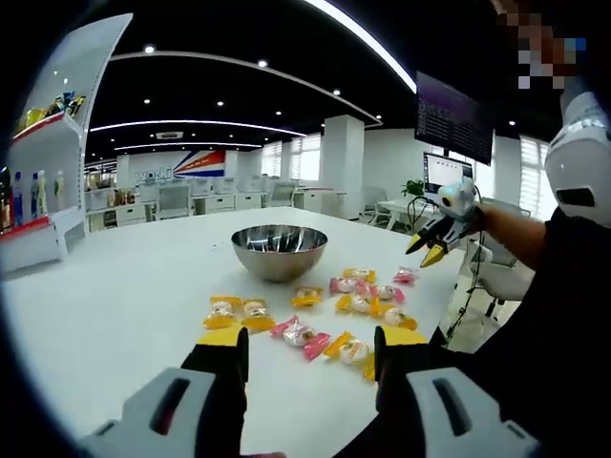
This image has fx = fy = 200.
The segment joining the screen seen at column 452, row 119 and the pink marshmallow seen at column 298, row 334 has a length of 107.5 cm.
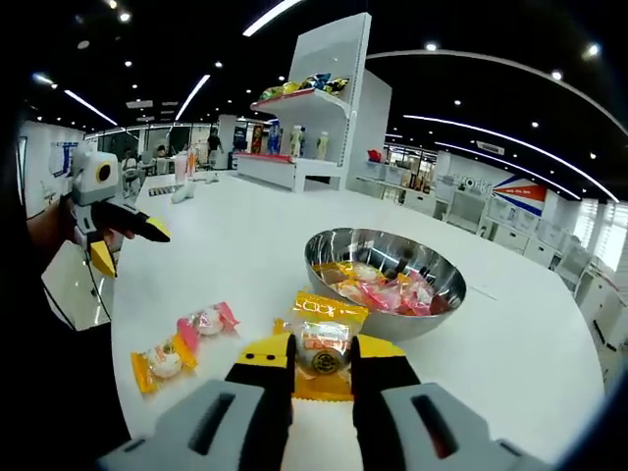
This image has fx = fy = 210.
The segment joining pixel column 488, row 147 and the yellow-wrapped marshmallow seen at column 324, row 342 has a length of 694.9 cm.
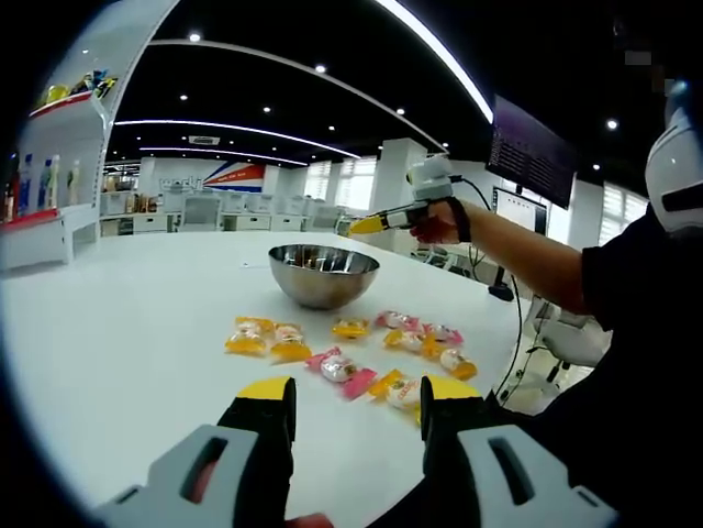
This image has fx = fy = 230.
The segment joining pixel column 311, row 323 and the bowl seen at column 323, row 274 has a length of 8.6 cm.
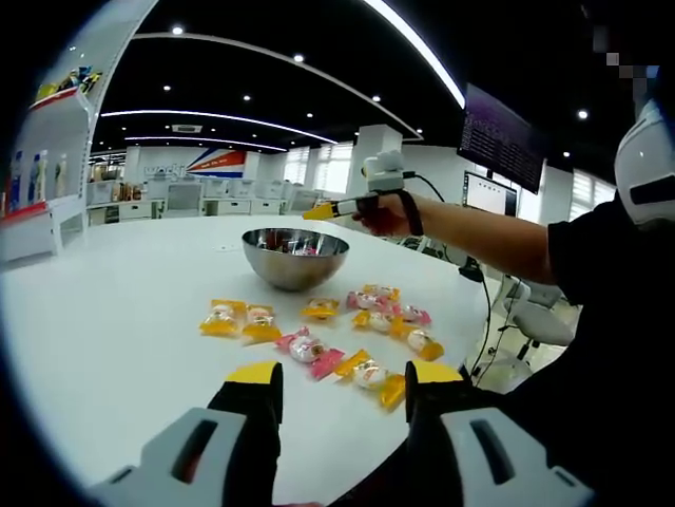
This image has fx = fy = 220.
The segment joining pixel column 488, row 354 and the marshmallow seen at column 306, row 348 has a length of 170.1 cm.
